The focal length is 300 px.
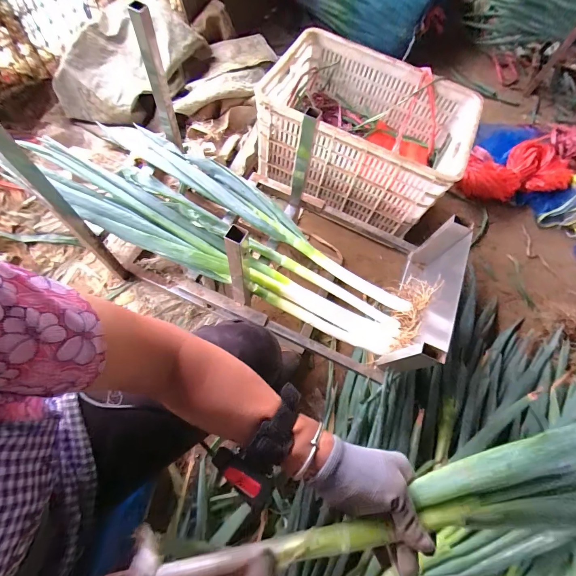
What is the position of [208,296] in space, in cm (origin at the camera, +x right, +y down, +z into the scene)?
(-16.2, 1.8, 62.0)

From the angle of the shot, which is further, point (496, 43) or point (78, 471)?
point (496, 43)

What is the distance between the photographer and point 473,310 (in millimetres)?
830

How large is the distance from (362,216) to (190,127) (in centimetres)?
62.4

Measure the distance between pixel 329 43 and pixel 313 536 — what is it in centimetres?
105.7

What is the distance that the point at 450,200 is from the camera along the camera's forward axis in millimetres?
958

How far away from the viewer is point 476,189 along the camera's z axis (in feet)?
3.249

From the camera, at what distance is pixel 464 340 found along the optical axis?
30.91 inches

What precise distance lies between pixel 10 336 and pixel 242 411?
0.188 metres

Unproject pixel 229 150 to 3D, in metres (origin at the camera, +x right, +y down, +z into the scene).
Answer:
(-0.191, -0.453, 0.996)

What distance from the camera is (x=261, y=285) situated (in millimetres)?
619

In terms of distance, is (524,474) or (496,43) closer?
(524,474)

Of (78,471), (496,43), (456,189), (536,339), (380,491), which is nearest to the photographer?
(380,491)

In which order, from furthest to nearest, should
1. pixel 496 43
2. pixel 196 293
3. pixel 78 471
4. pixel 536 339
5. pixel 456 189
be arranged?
1. pixel 496 43
2. pixel 456 189
3. pixel 536 339
4. pixel 196 293
5. pixel 78 471

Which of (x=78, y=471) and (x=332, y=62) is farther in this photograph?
(x=332, y=62)

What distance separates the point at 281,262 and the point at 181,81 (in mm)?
761

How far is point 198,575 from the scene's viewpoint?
30.3cm

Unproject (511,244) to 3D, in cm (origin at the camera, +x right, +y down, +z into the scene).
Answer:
(72.1, -14.0, 97.6)

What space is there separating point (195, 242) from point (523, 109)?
1.505 m

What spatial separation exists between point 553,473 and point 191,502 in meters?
0.609

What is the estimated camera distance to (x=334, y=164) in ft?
2.543

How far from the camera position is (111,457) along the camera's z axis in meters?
0.380

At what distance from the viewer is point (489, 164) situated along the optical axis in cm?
101.9
